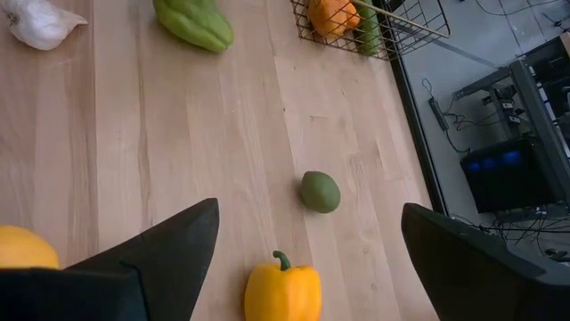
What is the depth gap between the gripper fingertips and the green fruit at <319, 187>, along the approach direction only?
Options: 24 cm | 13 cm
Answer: 24 cm
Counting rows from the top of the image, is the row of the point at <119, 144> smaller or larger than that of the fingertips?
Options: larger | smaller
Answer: smaller
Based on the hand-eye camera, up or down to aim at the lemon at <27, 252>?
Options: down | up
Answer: down
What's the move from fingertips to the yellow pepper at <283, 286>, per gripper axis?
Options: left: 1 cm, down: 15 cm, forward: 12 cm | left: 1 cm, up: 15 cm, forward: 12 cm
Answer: left: 1 cm, down: 15 cm, forward: 12 cm
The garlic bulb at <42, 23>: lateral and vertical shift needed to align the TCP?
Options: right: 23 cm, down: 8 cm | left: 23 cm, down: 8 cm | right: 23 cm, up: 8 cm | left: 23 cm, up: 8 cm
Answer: left: 23 cm, up: 8 cm
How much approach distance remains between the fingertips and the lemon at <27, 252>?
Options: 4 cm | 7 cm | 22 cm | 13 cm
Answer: 7 cm
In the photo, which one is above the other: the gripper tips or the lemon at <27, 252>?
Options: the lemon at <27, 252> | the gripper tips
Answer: the gripper tips
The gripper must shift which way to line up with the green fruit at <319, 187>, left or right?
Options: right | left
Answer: right
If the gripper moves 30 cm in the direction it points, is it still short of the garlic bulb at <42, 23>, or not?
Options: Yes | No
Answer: No
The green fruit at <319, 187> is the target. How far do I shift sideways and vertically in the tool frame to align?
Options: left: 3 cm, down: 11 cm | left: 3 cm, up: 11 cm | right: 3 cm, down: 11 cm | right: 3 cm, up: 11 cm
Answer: right: 3 cm, down: 11 cm
